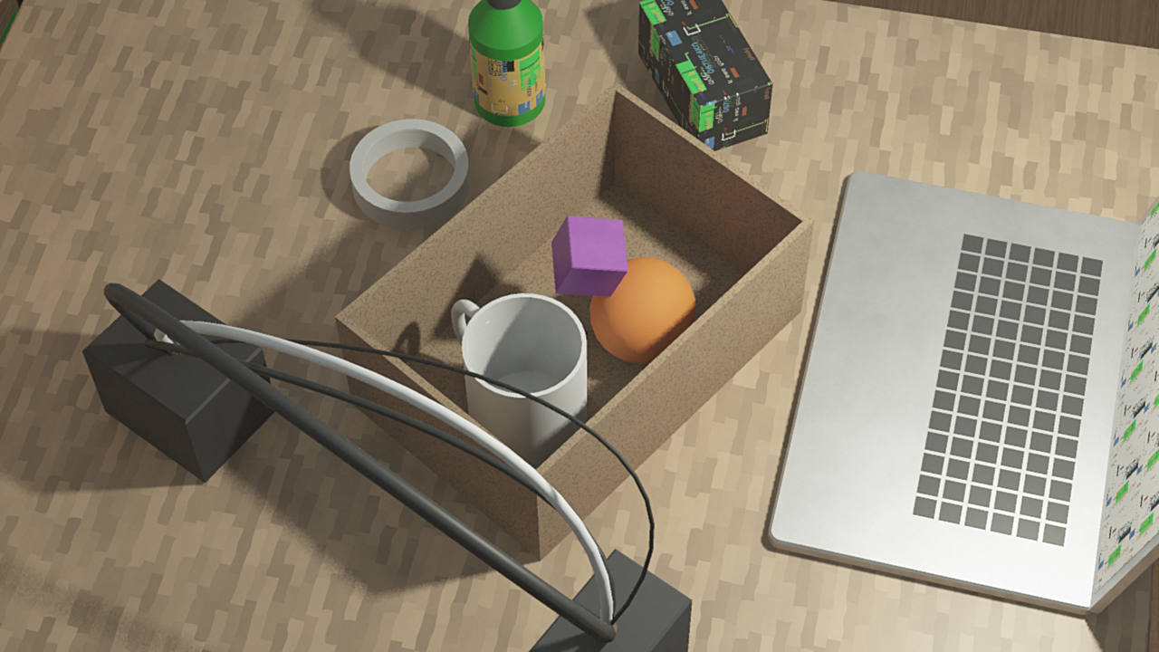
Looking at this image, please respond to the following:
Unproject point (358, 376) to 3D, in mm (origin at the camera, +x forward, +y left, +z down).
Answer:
(1245, 134, 30)

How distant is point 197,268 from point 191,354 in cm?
24.6

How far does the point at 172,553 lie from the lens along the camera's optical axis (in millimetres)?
1509

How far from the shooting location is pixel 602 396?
1578mm

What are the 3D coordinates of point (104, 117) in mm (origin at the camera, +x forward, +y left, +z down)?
(1741, 403, -177)

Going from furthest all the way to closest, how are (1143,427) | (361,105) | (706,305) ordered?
(361,105), (706,305), (1143,427)

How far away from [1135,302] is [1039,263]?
82mm

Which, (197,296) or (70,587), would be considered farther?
(197,296)

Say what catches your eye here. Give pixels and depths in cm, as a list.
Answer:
- cube [589,256]: 150.1 cm
- laptop [981,397]: 156.4 cm

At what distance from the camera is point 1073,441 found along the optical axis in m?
1.541

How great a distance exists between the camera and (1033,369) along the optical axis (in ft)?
5.173

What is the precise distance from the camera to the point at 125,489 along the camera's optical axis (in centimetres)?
153.9

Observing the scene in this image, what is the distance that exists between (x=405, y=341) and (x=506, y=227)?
0.119 meters

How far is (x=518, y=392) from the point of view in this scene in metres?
1.264

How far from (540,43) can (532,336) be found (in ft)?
0.882

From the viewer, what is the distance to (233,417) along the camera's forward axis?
4.993ft

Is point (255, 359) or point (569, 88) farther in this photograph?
point (569, 88)

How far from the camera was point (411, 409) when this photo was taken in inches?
58.71
